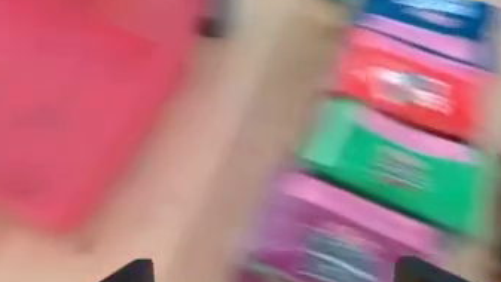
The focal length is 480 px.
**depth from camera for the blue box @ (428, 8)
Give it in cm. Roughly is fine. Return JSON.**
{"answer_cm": 24}

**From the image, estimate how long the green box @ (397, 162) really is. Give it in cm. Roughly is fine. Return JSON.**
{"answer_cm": 7}

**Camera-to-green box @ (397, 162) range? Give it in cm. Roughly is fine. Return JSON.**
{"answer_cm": 20}

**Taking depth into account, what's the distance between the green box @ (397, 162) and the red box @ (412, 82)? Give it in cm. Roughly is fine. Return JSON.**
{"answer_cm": 4}

